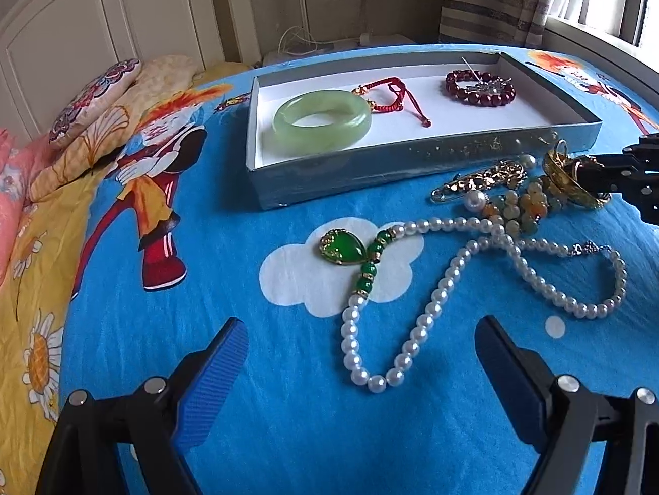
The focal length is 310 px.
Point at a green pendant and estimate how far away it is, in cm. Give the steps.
Pixel: (339, 246)
Endpoints: (318, 246), (364, 246)
Span in pixels = 364 - 318 = 46 px
Actual span ~ 2.5 cm
Distance from the camera = focal length * actual span / span in pixels = 310 * 2.5 / 46 = 16.8 cm
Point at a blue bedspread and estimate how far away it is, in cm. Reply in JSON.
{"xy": [308, 467], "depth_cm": 9.9}
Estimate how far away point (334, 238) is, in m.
0.17
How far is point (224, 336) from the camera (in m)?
0.10
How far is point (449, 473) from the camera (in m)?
0.10
